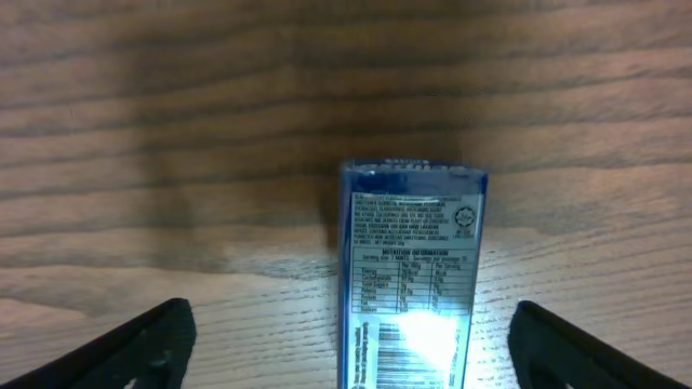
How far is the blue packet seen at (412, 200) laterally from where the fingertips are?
0.7 in right.
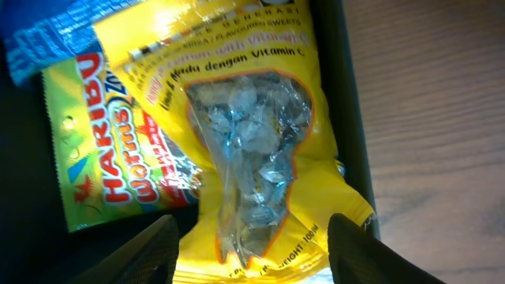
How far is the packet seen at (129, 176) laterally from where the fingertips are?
3.3 in left.
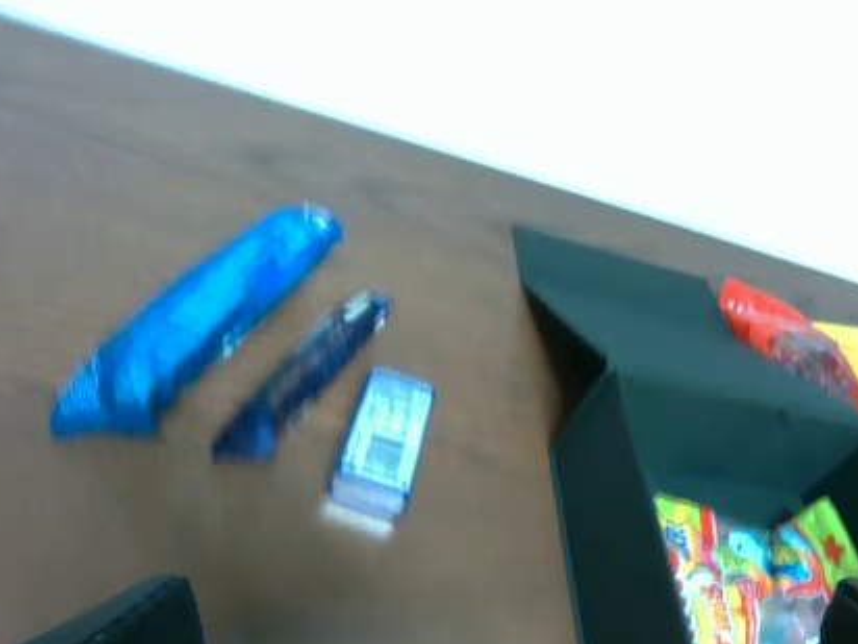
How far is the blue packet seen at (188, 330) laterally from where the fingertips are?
6.1 in left.
